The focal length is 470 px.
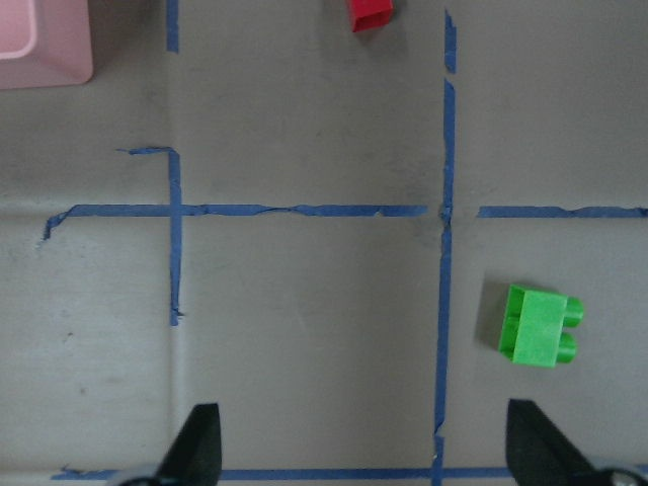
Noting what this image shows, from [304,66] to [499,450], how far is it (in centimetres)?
38.9

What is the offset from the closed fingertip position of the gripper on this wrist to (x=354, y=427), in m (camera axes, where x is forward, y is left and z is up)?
(0.270, -0.014, -0.111)

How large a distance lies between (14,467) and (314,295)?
316mm

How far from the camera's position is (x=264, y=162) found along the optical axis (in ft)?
1.345

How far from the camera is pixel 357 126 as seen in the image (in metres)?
0.409

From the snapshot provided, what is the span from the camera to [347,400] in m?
0.428

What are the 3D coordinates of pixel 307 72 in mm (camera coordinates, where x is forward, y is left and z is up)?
(405, 16, 147)

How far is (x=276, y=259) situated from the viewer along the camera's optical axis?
41.7 centimetres

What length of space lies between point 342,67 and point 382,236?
0.150m

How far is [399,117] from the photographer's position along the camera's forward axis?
0.410m

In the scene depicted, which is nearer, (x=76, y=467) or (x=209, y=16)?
(x=209, y=16)

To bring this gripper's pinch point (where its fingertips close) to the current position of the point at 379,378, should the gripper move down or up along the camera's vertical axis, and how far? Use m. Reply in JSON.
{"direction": "down", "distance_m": 0.065}

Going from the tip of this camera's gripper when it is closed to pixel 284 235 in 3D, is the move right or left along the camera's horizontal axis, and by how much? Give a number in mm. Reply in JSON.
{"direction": "left", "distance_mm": 49}

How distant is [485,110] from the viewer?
0.411 m

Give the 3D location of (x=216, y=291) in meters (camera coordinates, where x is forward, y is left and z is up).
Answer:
(0.418, 0.097, -0.043)

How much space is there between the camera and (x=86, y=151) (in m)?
0.405

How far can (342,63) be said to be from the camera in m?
0.405

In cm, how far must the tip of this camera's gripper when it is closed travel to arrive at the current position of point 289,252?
26.5

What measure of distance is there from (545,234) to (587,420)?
18.0cm

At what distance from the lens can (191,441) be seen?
121mm

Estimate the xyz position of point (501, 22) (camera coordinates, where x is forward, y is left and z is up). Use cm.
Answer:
(40.6, -15.2, 19.0)

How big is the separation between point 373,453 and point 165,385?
199 mm

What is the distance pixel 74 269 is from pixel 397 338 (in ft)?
0.959
